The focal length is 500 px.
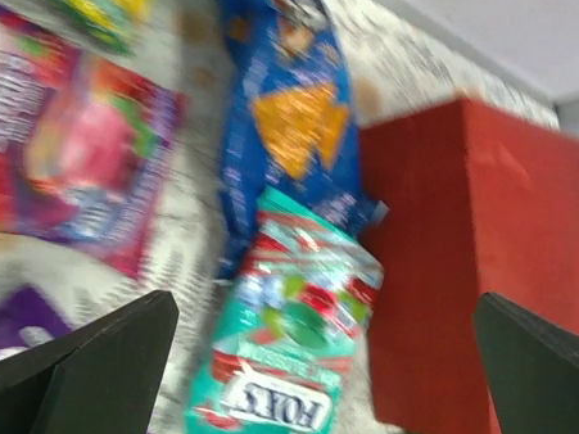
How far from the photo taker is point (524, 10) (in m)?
0.589

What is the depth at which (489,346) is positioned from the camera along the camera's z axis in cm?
13.1

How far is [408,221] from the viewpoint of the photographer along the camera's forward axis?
0.415 metres

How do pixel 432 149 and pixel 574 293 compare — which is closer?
pixel 432 149

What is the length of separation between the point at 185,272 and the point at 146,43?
158mm

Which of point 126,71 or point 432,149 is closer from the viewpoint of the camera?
point 126,71

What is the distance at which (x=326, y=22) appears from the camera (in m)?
0.408

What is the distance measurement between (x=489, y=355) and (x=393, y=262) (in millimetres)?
295

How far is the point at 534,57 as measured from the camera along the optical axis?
0.695 m

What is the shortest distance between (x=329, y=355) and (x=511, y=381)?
0.896ft

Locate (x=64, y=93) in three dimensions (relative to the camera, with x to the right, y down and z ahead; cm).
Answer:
(-11.9, -6.6, 27.9)

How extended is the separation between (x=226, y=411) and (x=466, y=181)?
23.7 centimetres

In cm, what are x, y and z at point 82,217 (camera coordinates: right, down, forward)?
(-10.7, 0.1, 27.1)

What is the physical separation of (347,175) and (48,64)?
0.742ft

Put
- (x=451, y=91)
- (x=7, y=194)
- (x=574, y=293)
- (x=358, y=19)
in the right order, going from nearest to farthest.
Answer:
(x=7, y=194), (x=574, y=293), (x=358, y=19), (x=451, y=91)

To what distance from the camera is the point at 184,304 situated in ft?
1.107

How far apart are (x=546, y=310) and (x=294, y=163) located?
252mm

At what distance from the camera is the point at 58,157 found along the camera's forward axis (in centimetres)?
26.9

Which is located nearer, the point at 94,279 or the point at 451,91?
the point at 94,279

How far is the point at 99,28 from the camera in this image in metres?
0.307

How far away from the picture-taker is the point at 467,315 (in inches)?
14.39

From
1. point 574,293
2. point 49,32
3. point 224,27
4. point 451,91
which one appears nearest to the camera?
point 49,32

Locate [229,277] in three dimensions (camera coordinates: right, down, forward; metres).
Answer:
(-0.040, 0.041, 0.338)
